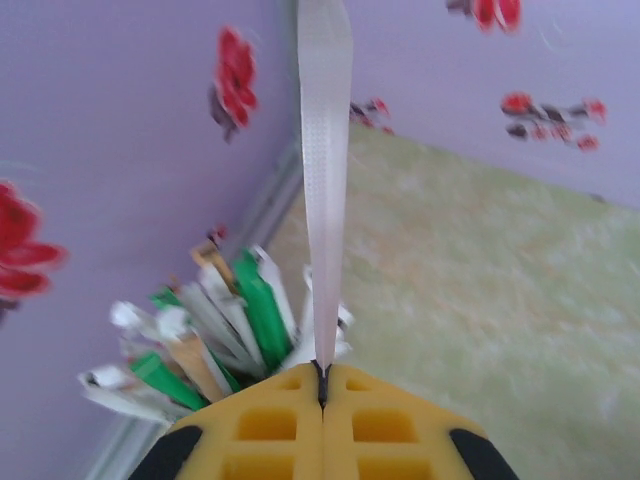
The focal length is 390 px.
distance camera the spot at (172,321)
(Unit: cm) Round it.
=> 21 cm
Could you estimate how far the spot at (272,401) is from the camera? (Unit: cm) Round it.
=> 7 cm
Could you tell me how far apart the spot at (556,131) and the spot at (564,375) really are? (Unit: cm) Round it.
=> 27 cm
Estimate how far from the lens the spot at (326,369) is. (Unit: cm) Round it.
=> 9 cm
Distance from the spot at (248,425) to the spot at (373,304)? (Unit: cm) Round it.
=> 38 cm
What is the depth value of the spot at (373,304)? (Unit: cm) Round it.
=> 44 cm
